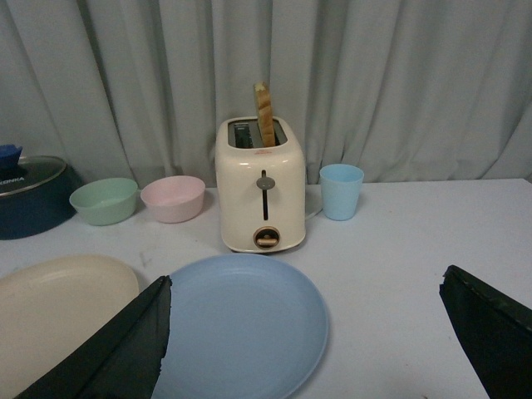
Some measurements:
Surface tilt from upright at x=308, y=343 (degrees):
66
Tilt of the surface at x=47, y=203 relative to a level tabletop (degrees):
87
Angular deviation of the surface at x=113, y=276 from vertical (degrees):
57
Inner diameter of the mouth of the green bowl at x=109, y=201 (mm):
112
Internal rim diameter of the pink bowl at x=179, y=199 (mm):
110
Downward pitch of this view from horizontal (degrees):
29
